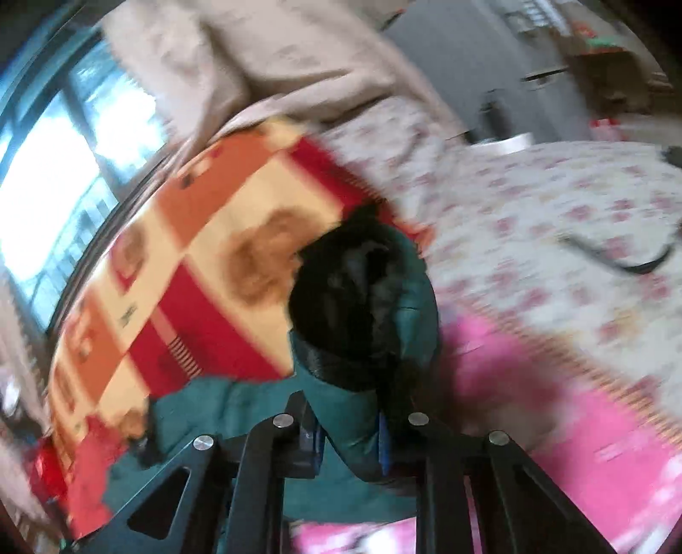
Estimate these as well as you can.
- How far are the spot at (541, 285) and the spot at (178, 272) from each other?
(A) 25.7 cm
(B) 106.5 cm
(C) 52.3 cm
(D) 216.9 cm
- C
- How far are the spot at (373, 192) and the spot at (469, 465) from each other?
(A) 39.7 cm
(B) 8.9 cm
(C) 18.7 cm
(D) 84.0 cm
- A
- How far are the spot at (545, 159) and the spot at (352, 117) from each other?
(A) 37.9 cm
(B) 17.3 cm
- A
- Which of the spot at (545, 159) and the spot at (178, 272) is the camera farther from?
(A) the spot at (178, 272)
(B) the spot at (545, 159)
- A
